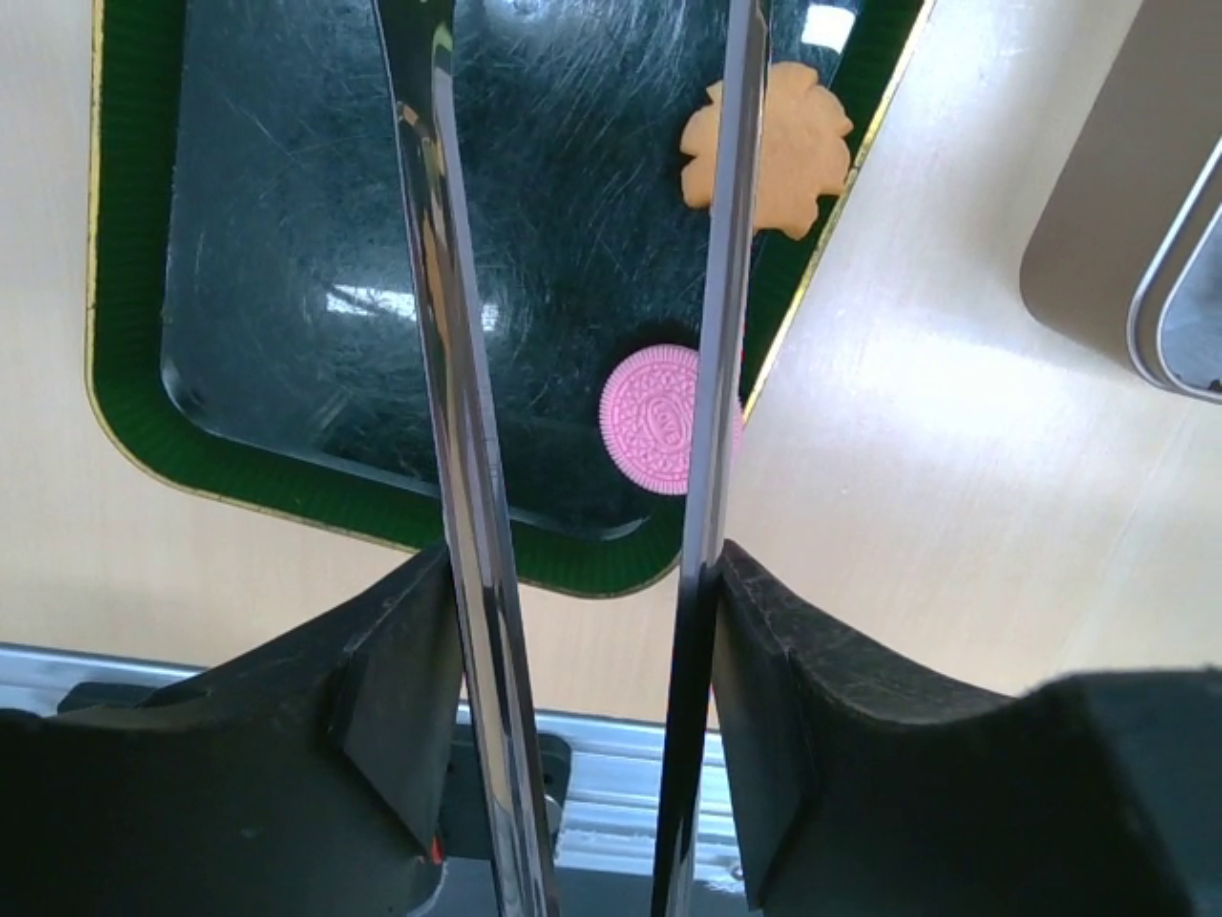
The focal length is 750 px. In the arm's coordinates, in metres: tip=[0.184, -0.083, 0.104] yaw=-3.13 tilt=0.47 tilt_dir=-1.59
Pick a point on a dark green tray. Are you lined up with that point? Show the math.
Dark green tray: at (608, 539)
Going straight down, the gripper lands at: (592, 404)
Error right in the image ≈ 0.003 m
Error up in the image ≈ -0.049 m
Image right, in the arm's axes = (cos(yaw), sin(yaw)) = (cos(-3.13), sin(-3.13)) = (-1.000, -0.012)
Image up, in the arm's axes = (-sin(yaw), cos(yaw)) = (0.012, -1.000)
Move = error right · image right + error up · image up = 0.003 · (-1.000, -0.012) + (-0.049) · (0.012, -1.000) = (-0.004, 0.049) m
Target = tip + move = (0.184, -0.083) + (-0.004, 0.049) = (0.180, -0.034) m
Distance to move = √((-0.004)² + 0.049²) = 0.049 m
Lined up (within 0.02 m)? 0.049 ≥ 0.02, so no
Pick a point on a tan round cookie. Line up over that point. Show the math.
Tan round cookie: at (804, 151)
Going straight down, the gripper lands at: (592, 404)
Error right in the image ≈ 0.053 m
Error up in the image ≈ 0.071 m
Image right, in the arm's axes = (cos(yaw), sin(yaw)) = (cos(-3.13), sin(-3.13)) = (-1.000, -0.012)
Image up, in the arm's axes = (-sin(yaw), cos(yaw)) = (0.012, -1.000)
Move = error right · image right + error up · image up = 0.053 · (-1.000, -0.012) + 0.071 · (0.012, -1.000) = (-0.052, -0.072) m
Target = tip + move = (0.184, -0.083) + (-0.052, -0.072) = (0.132, -0.155) m
Distance to move = √((-0.052)² + (-0.072)²) = 0.089 m
Lined up to begin with (within 0.02 m)? 0.089 ≥ 0.02, so no
